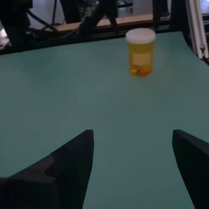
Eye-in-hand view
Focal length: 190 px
true distance the orange pill bottle at (140,52) to point (56,102) (inches): 5.9
the orange pill bottle at (140,52) z-depth (inches): 11.1
point (19,144)/point (37,36) farther from lens: point (37,36)
point (56,102) depth (inches): 11.5
